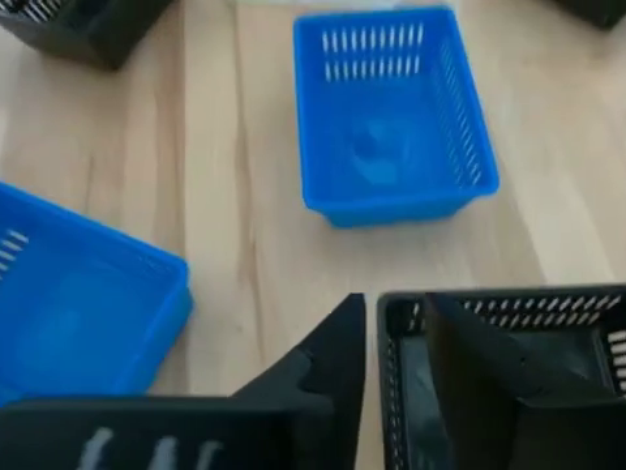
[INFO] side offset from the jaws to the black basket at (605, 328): 14.2 cm to the right
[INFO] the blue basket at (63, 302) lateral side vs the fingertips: left
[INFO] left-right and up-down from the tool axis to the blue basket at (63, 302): 20.1 cm to the left, then 8.0 cm down
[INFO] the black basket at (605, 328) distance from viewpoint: 25.5 cm
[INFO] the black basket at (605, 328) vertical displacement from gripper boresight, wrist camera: 8.6 cm down
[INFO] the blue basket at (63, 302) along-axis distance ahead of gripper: 14.4 cm
